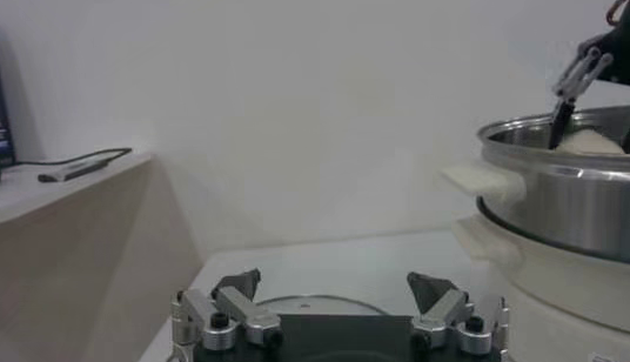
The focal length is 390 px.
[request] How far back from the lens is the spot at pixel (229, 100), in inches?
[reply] Approximately 26.5 inches
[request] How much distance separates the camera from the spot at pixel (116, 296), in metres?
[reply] Approximately 0.780 metres
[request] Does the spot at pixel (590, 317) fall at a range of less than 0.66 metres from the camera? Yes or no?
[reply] Yes
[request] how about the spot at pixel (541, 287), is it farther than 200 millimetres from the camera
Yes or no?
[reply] Yes
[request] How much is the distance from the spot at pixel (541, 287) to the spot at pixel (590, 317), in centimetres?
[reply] Approximately 3.9 centimetres
